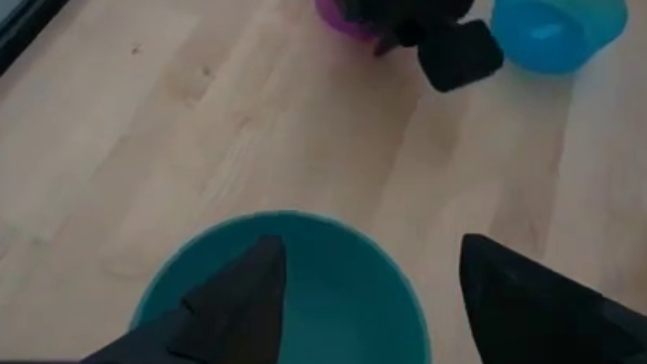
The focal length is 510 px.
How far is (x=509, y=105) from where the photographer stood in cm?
44.4

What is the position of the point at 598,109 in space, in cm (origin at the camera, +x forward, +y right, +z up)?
(44.7, 24.8, 6.5)

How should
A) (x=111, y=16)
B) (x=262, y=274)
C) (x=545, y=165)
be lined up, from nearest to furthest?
1. (x=262, y=274)
2. (x=545, y=165)
3. (x=111, y=16)

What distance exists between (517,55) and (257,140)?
0.827 ft

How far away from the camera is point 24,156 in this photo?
399 millimetres

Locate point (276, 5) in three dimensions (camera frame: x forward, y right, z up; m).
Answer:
(0.487, -0.046, 0.172)

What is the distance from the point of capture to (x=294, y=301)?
0.325 metres

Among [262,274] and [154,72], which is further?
[154,72]

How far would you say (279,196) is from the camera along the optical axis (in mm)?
393

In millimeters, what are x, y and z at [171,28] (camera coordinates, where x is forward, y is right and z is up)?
(468, -142, 143)

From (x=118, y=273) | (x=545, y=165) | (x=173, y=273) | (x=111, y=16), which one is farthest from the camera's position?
(x=111, y=16)

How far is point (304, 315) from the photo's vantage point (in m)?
0.323

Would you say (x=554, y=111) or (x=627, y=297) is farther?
(x=554, y=111)

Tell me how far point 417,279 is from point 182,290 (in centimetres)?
17.2

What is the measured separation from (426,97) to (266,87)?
14.2 cm

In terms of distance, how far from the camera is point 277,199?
1.283 feet

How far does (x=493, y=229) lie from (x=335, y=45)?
218 millimetres

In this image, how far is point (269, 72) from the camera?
448 mm

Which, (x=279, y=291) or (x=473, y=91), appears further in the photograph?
(x=473, y=91)

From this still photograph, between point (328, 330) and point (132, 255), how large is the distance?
0.506ft

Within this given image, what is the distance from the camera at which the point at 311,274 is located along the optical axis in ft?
1.036

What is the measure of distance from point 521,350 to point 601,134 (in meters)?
0.419

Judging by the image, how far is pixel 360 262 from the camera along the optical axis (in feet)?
0.957
